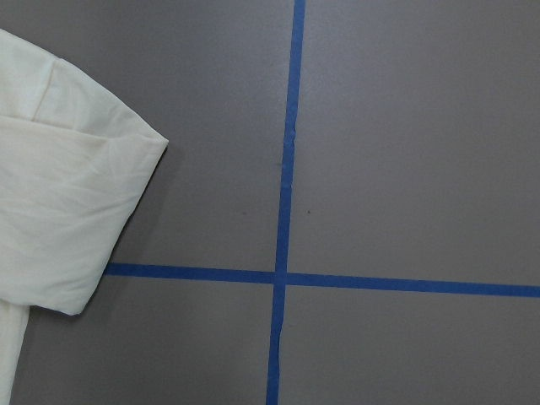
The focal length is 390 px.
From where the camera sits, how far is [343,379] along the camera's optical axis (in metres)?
0.321

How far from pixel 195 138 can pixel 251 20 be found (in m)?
0.117

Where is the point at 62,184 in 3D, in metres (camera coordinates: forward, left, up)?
(0.306, 0.164, 0.013)

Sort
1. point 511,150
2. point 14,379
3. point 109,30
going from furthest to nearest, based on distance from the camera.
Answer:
1. point 511,150
2. point 109,30
3. point 14,379

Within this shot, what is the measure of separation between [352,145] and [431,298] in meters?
0.148

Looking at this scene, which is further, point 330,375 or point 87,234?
point 330,375

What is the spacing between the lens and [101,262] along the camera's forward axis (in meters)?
0.298

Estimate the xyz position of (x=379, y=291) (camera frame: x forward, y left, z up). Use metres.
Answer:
(0.331, -0.092, -0.077)

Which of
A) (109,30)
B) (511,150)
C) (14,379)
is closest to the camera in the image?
(14,379)

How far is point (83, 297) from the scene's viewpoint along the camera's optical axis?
0.295 m

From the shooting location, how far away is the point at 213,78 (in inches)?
13.21

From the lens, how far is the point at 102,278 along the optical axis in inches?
12.21

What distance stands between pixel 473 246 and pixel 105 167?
31.9cm

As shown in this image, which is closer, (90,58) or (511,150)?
(90,58)

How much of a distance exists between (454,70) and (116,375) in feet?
1.278

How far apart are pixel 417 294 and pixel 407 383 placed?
7.4 centimetres

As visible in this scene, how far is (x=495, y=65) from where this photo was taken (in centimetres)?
36.2

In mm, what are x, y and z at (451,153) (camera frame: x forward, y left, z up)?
(349, -162, 43)

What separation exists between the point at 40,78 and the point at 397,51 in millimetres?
307

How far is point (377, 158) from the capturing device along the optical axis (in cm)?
34.2

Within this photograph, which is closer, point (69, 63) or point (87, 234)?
point (87, 234)

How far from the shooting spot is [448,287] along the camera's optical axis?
0.337m

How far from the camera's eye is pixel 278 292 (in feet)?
1.060
